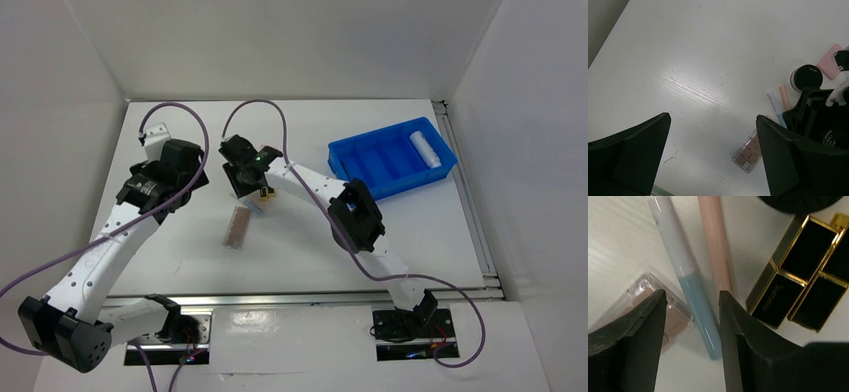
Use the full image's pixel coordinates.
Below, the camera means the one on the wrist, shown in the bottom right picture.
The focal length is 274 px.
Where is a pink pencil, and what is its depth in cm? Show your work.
Location: (712, 228)
Edges: (705, 236), (725, 232)
Span in the image = sqrt((725 - 705)**2 + (236 - 232)**2) = 20 px
Real span ~ 1.3 cm
Distance = focal length * real span / span in the image = 274 * 1.3 / 20 = 17.8 cm
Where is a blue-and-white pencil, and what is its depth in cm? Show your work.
Location: (679, 262)
Edges: (657, 196), (721, 357)
Span in the image = sqrt((721 - 657)**2 + (357 - 196)**2) = 173 px
Real span ~ 12.6 cm
Distance = focal length * real span / span in the image = 274 * 12.6 / 173 = 20.0 cm
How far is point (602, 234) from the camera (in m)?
0.190
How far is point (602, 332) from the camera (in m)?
0.088
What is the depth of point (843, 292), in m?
0.168
